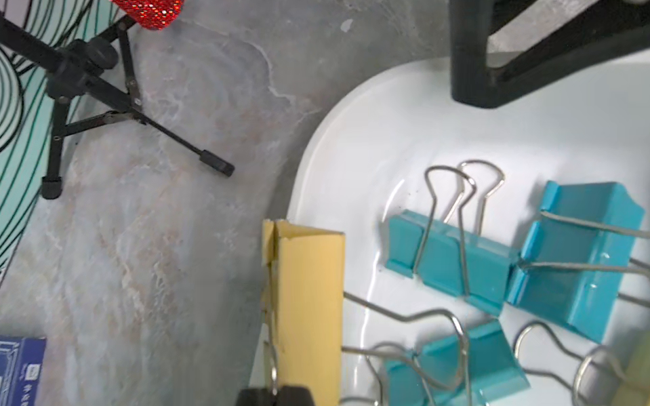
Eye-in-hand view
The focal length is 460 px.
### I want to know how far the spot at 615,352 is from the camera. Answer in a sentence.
The z-distance from the camera to the spot at 615,352 is 18.8 cm.

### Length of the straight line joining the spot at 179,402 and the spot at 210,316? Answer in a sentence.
The distance separating the spot at 179,402 and the spot at 210,316 is roughly 4.7 cm.

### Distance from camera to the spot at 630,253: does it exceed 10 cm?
Yes.

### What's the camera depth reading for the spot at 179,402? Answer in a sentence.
The distance between the lens and the spot at 179,402 is 26.6 cm.

